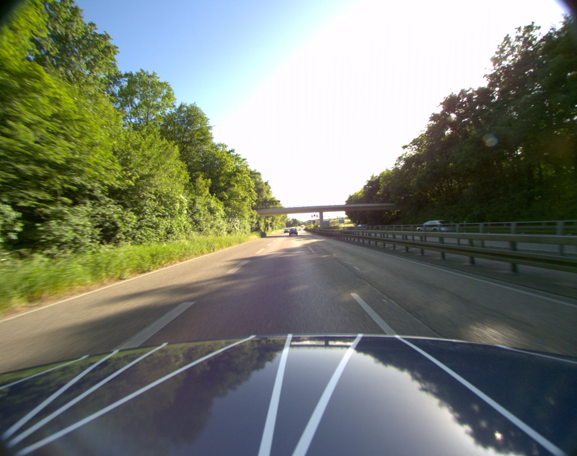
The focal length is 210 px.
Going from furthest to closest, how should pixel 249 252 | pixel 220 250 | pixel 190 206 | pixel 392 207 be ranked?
pixel 392 207 > pixel 190 206 > pixel 220 250 > pixel 249 252

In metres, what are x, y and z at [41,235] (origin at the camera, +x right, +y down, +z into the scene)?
(-8.74, 0.25, 7.45)

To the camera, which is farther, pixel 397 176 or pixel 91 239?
pixel 397 176

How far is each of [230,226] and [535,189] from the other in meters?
32.4

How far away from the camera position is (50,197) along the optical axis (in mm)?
8946

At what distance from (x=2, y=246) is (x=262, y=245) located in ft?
49.9

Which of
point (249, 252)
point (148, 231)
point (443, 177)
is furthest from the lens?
point (443, 177)

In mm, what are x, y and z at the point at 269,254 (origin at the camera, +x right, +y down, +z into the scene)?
(-1205, 1699, 13220)

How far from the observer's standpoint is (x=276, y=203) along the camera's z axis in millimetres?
58856

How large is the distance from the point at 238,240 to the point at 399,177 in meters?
29.3

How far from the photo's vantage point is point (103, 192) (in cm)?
1042

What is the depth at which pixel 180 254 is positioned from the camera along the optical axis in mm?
10805

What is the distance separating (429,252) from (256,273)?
7.04 m

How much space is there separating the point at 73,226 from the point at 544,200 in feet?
115

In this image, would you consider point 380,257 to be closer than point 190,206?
Yes

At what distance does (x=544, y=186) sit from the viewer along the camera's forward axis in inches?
815

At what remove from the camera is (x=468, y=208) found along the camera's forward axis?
90.3 ft

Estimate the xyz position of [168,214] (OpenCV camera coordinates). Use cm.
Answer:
(-832, -92, 1451)

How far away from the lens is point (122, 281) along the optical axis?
692 cm

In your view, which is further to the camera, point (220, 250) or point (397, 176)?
point (397, 176)

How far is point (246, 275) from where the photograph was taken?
7666 millimetres

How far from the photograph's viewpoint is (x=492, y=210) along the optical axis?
2354cm

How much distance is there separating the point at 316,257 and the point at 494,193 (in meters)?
23.9
